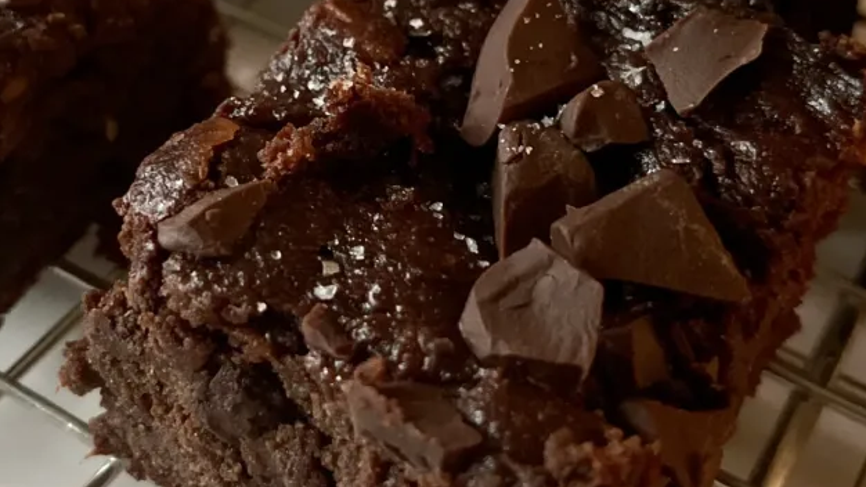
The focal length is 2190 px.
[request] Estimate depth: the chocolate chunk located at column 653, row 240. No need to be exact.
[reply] 8 in
